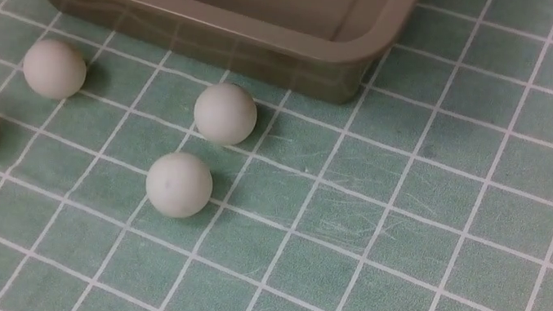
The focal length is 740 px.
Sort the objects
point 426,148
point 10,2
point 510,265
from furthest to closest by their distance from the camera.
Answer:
point 10,2 > point 426,148 > point 510,265

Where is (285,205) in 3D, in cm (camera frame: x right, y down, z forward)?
(0.6, 3.1, 46.0)

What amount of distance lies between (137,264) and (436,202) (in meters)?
0.186

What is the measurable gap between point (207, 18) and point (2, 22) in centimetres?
22.2

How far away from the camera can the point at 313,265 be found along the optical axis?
436 mm

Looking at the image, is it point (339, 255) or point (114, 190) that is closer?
point (339, 255)

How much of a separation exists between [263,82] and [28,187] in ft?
0.559

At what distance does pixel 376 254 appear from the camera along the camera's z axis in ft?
1.428

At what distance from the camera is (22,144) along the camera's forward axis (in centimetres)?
50.7

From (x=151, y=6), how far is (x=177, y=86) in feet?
0.301

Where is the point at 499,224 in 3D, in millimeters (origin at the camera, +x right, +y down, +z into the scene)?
(133, 41, 437)

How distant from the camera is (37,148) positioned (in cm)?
50.4

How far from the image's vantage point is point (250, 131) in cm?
47.7

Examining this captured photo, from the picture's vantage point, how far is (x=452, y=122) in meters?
0.479

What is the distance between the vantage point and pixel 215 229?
0.456m

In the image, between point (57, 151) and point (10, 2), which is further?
point (10, 2)

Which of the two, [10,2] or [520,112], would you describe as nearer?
[520,112]

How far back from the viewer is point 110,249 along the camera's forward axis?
0.457 metres

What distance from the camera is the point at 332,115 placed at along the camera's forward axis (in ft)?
1.615

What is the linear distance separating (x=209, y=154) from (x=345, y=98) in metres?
0.096

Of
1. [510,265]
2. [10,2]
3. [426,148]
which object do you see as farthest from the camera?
[10,2]

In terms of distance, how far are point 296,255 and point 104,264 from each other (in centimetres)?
11.8

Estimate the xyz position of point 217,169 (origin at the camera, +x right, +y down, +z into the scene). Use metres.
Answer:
(-0.038, 0.009, 0.479)
